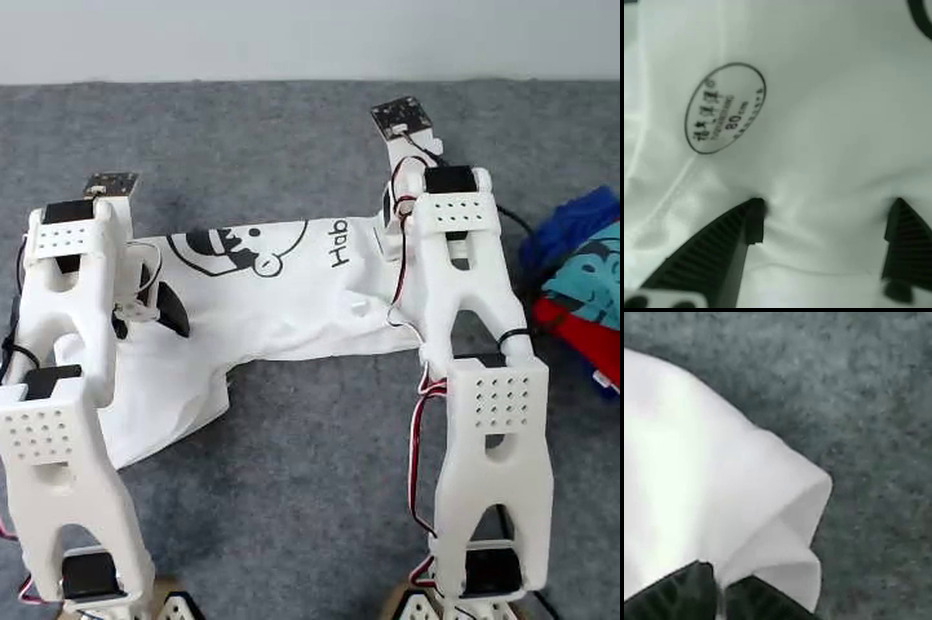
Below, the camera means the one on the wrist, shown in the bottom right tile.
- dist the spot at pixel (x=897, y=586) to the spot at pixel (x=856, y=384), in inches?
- 2 inches or so.
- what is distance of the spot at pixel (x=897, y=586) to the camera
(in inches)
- Close to 6 inches.
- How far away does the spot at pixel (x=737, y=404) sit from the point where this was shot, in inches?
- Close to 5 inches.
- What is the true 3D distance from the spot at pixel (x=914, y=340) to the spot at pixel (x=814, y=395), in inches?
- My estimate is 1 inch.
